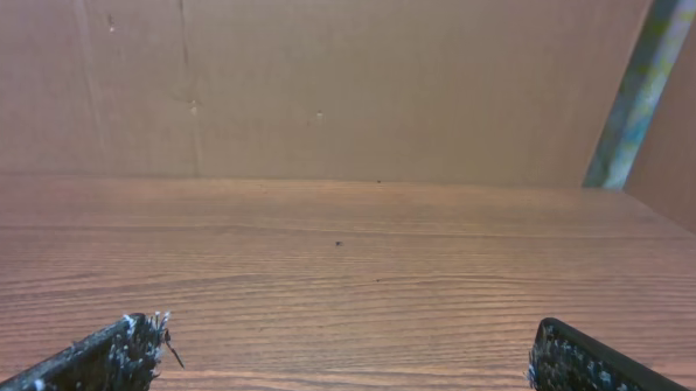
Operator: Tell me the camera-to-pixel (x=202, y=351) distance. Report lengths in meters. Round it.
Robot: 0.31 m, roughly.
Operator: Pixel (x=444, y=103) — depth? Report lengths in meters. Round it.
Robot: That's 0.59 m.
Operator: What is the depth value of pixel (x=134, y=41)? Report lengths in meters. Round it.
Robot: Pixel (x=134, y=41) sits about 0.53 m away.
